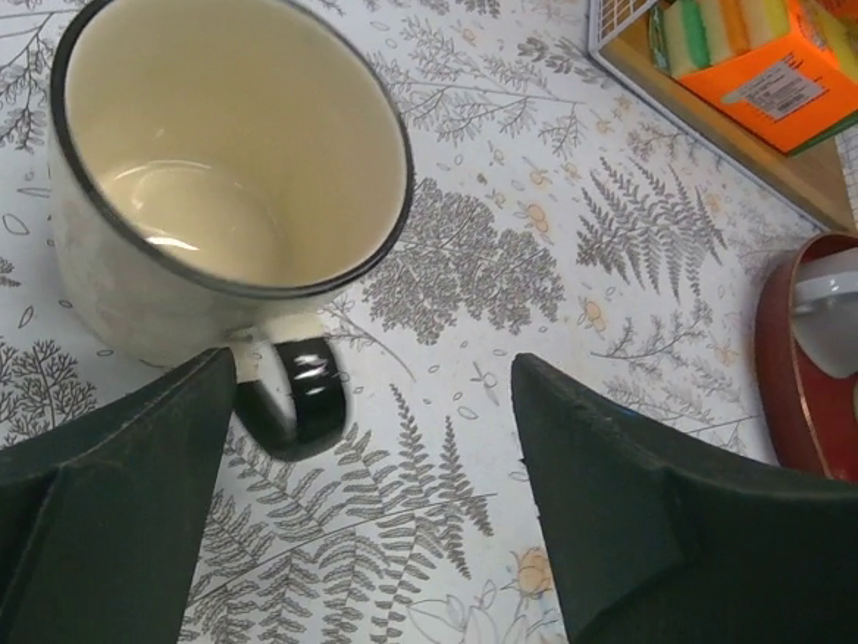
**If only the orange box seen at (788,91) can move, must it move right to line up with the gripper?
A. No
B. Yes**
A

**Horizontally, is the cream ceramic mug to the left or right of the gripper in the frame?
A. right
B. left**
B

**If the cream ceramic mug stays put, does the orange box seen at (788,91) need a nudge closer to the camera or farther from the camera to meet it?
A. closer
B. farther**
A

